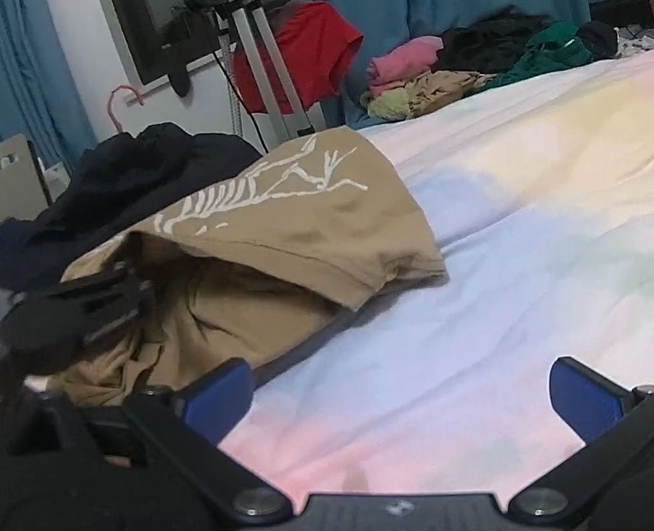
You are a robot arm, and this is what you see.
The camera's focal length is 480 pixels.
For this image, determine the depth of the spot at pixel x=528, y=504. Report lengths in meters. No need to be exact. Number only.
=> 0.05
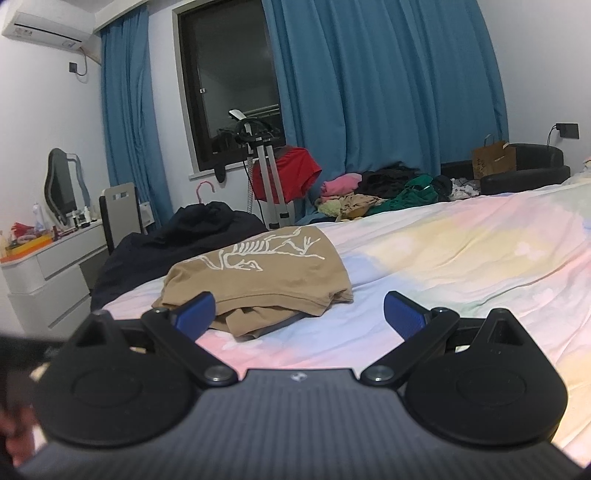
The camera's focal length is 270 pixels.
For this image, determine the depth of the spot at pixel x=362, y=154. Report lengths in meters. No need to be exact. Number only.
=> 1.68
